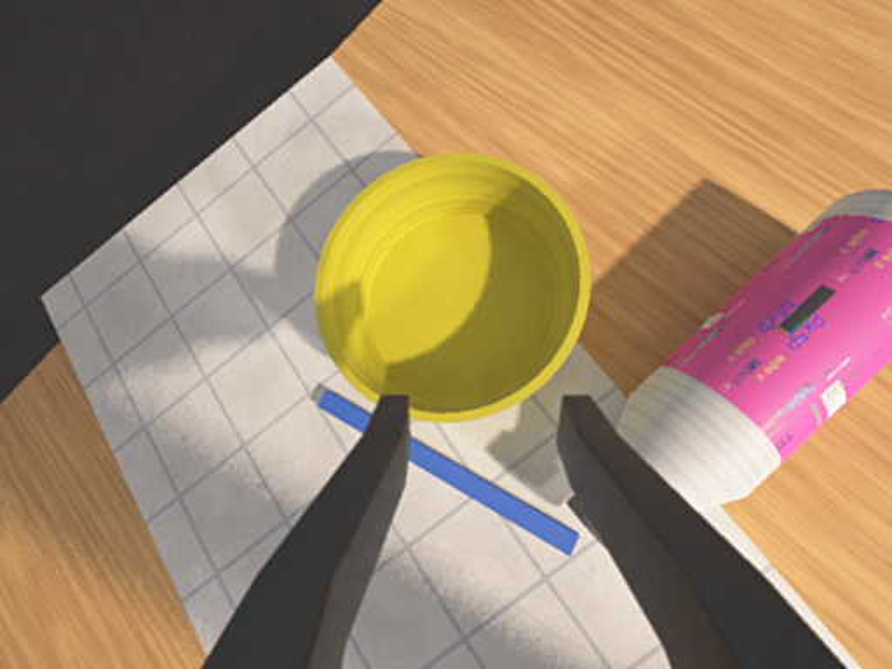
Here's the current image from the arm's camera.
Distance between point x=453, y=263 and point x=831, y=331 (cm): 17.0 cm
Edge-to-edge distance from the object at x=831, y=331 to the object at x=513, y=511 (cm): 1.0 cm
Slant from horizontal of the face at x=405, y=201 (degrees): 78 degrees
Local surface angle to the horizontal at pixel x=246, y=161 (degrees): 0 degrees
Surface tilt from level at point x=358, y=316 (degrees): 76 degrees
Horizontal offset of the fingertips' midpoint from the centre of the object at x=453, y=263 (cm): 6.9 cm
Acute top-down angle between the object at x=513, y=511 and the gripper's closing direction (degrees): 28 degrees
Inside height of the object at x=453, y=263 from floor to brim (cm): 4.1 cm
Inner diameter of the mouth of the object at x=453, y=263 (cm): 12.5 cm
